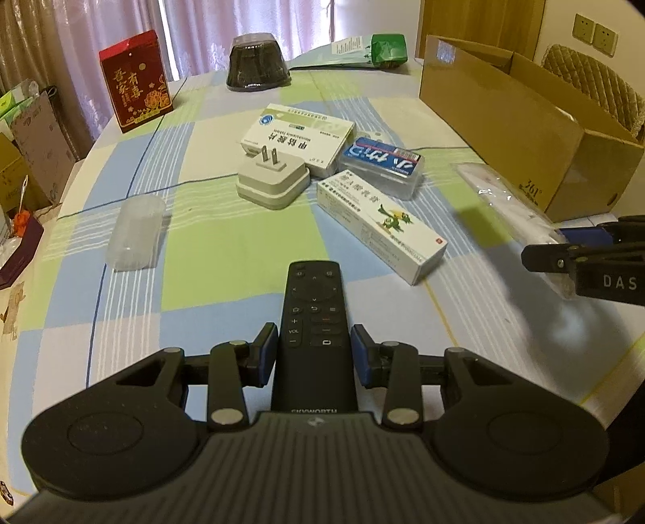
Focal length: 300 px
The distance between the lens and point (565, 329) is 8 in.
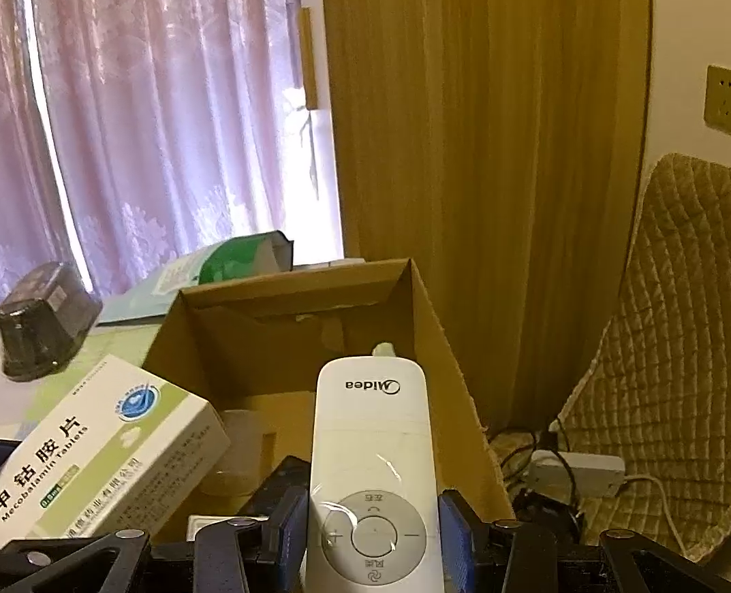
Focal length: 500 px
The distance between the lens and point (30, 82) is 47 in.
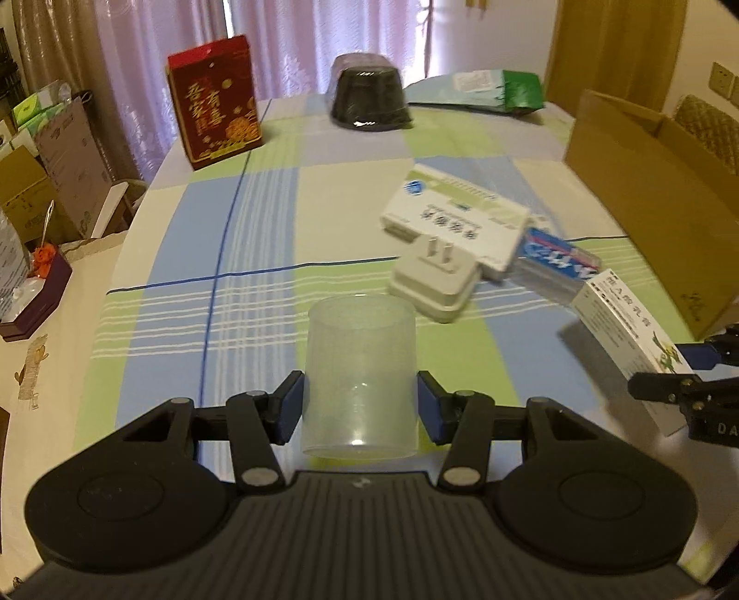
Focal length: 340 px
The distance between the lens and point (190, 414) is 3 in.
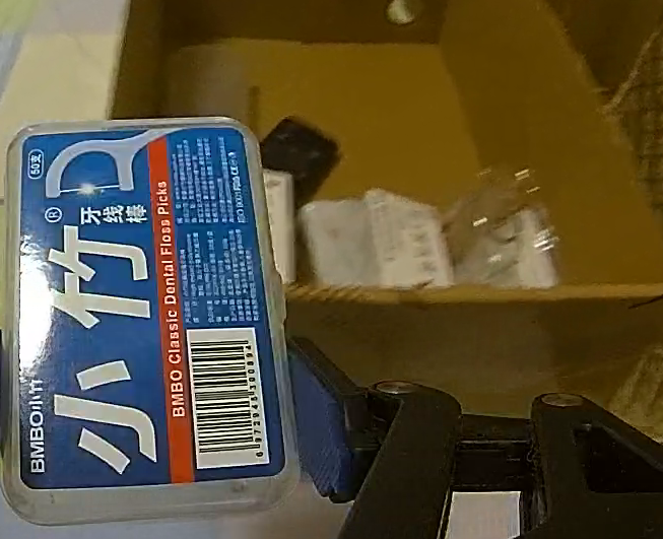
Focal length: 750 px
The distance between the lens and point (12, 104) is 18 in.
